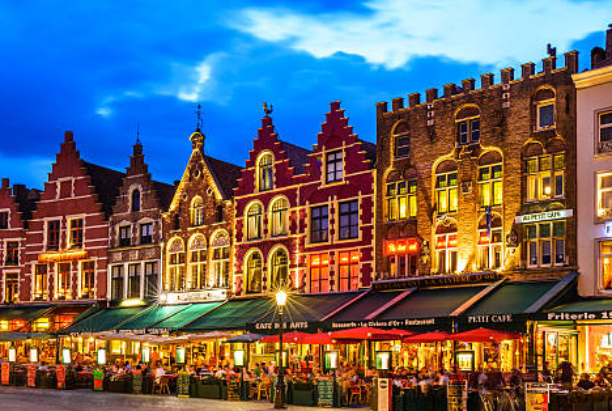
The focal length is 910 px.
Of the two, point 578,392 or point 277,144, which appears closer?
point 578,392

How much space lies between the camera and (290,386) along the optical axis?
1241 inches

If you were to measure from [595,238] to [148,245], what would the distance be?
27114 mm

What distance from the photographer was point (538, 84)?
3579 cm

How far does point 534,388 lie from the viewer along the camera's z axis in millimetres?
24005

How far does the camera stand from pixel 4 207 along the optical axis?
6149 centimetres

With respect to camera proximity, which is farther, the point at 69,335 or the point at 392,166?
the point at 69,335

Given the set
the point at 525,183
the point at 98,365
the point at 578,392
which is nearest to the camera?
the point at 578,392

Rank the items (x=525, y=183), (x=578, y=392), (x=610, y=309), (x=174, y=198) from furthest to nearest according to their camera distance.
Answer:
(x=174, y=198) > (x=525, y=183) > (x=610, y=309) > (x=578, y=392)

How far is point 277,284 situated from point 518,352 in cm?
1449

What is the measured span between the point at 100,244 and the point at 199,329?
14883 mm

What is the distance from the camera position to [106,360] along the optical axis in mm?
50082

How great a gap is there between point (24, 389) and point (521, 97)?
25.1 meters

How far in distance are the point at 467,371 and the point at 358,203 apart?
1194 centimetres

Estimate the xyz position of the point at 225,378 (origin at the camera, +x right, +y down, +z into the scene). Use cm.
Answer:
(-302, 651, 3399)

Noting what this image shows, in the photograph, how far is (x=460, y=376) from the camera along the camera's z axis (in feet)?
94.6

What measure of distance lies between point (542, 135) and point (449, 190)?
4785mm

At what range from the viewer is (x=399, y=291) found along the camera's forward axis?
39.1 m

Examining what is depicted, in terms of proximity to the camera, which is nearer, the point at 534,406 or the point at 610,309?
the point at 534,406

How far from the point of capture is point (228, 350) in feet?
151

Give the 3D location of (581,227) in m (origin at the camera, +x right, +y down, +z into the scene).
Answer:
(10.28, 0.81, 33.97)

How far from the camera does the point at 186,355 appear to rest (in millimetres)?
46539

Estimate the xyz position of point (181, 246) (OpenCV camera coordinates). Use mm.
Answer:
(-6982, 2303, 50667)
